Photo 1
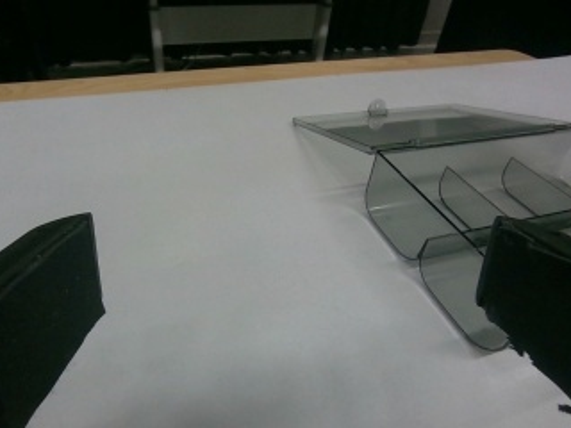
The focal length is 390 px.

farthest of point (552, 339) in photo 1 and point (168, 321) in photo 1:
Point (168, 321) in photo 1.
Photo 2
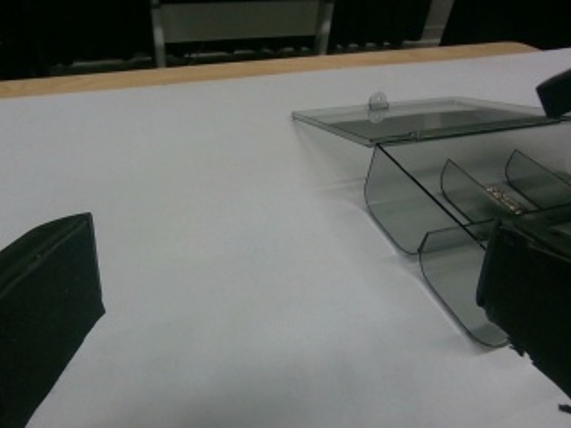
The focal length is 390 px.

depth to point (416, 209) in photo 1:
21.6 cm.
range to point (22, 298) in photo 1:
6.0 cm.
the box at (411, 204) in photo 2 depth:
21.5 cm.
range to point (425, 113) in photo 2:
37.6 cm.
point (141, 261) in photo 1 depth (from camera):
21.1 cm.
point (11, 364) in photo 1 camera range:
5.8 cm.
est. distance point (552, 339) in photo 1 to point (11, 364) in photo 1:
9.3 cm.
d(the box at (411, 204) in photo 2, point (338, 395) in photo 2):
10.6 cm.
